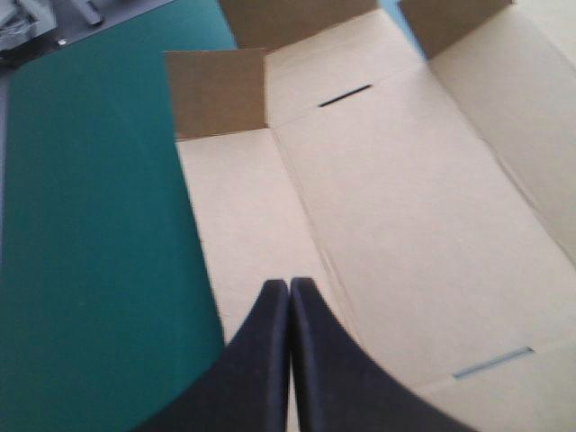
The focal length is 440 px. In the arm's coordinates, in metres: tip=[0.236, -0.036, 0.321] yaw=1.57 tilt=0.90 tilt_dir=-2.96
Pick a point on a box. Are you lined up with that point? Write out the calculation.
Box: at (405, 207)
Going straight down, the gripper lands at: (369, 395)
Gap right in the image: about 0.051 m
Gap up in the image: about 0.149 m
Image right, in the arm's axes = (cos(yaw), sin(yaw)) = (cos(1.57), sin(1.57)) = (0.001, 1.000)
Image up, in the arm's axes = (-sin(yaw), cos(yaw)) = (-1.000, 0.001)
Move = gap right * image right + gap up * image up = 0.051 * (0.001, 1.000) + 0.149 * (-1.000, 0.001) = (-0.149, 0.051) m
Target = tip + move = (0.236, -0.036) + (-0.149, 0.051) = (0.087, 0.015) m
Length of the move = sqrt((-0.149)^2 + 0.051^2) = 0.157 m
Lined up (within 0.02 m)? 0.157 >= 0.02, so no
